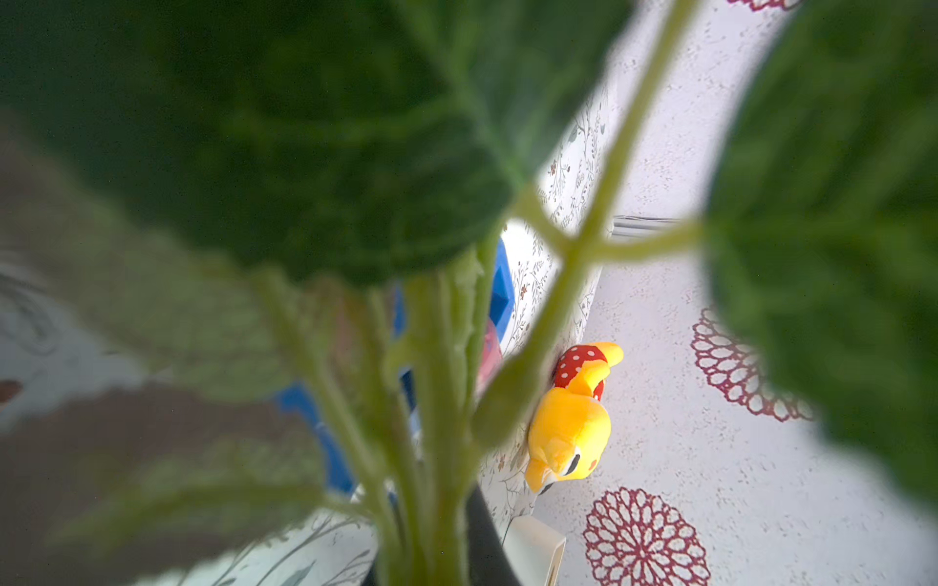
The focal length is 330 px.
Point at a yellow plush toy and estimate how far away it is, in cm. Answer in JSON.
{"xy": [571, 426], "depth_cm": 36.2}
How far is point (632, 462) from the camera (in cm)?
55.2
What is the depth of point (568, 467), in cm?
34.4
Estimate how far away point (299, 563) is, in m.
0.133
